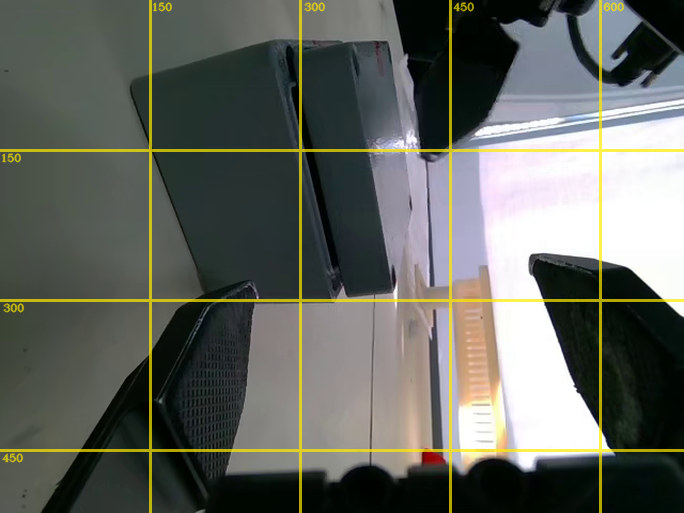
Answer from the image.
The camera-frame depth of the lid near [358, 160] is 10.6 cm.
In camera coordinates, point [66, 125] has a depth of 8.4 cm.
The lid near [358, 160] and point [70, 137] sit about 6.4 cm from each other.
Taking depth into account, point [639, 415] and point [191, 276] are 10.9 cm apart.
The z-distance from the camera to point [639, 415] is 6.4 cm.
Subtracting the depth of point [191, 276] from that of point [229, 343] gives -3.8 cm.
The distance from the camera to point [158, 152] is 10.8 cm.
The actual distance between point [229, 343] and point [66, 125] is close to 5.6 cm.
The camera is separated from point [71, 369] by 8.1 cm.
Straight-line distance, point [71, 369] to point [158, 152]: 5.7 cm.
